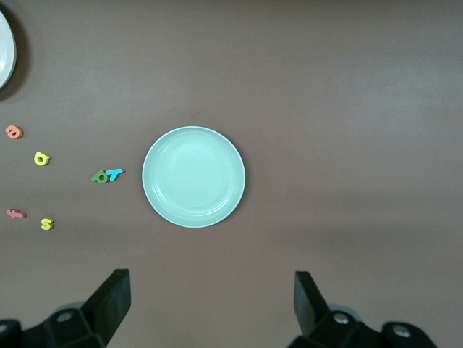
Question: Tell me how wide the blue plate is. (in cm) Digits only.
Answer: 19.8

